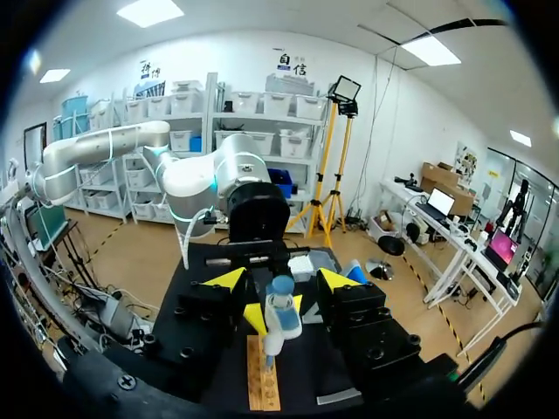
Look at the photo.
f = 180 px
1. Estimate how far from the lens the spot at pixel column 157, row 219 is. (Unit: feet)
6.4
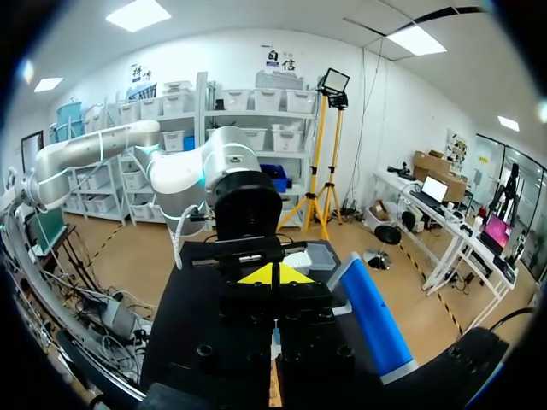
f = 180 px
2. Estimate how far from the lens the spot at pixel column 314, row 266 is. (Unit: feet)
2.1
